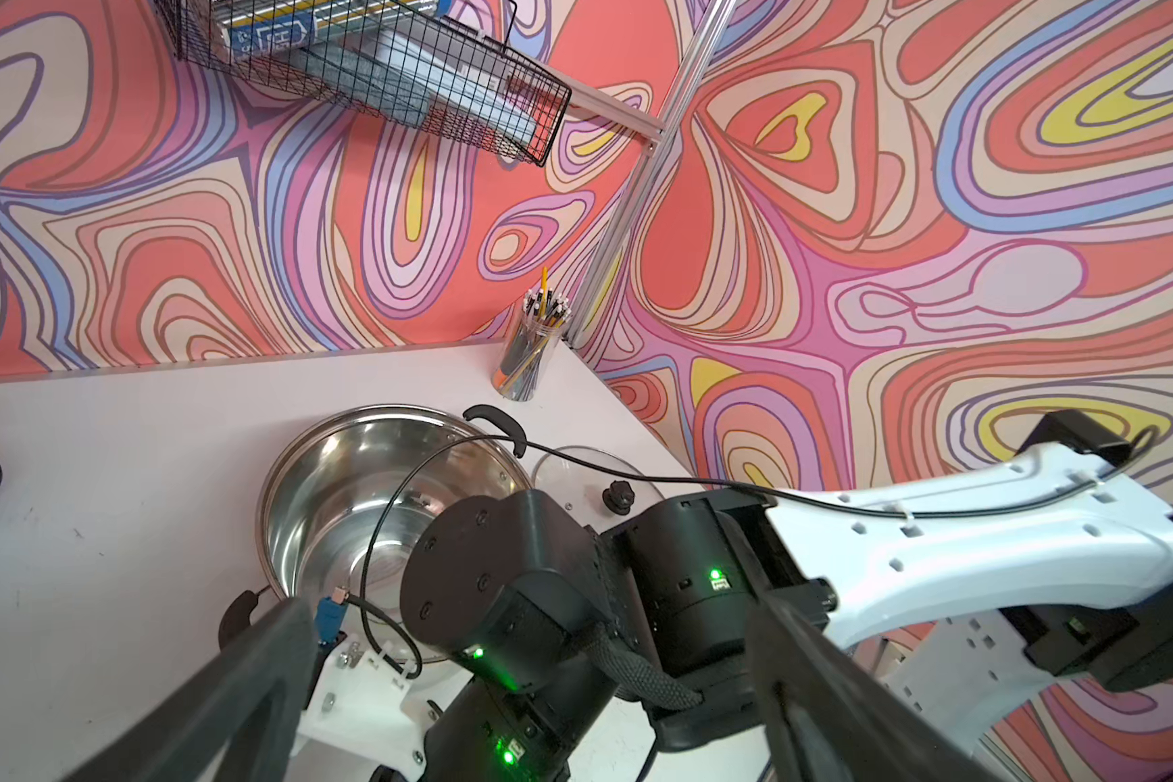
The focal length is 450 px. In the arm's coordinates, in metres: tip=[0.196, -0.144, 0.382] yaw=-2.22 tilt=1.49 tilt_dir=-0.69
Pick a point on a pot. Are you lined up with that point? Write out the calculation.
Pot: pixel (342, 468)
Where the gripper would land, going straight down: below the picture
Error right in the picture ~ -0.098 m
Error up in the picture ~ 0.303 m
Picture right, in the arm's axes = (cos(yaw), sin(yaw)) = (cos(-2.22), sin(-2.22)) = (-0.605, -0.797)
Picture up, in the arm's axes = (-sin(yaw), cos(yaw)) = (0.797, -0.605)
Move = error right * picture right + error up * picture up = -0.098 * (-0.605, -0.797) + 0.303 * (0.797, -0.605) = (0.301, -0.105) m
Goal = tip + move = (0.196, -0.144) + (0.301, -0.105) = (0.497, -0.249) m
Distance to move = sqrt(0.301**2 + (-0.105)**2) = 0.319 m
Lined up (within 0.02 m)? 0.319 >= 0.02, so no
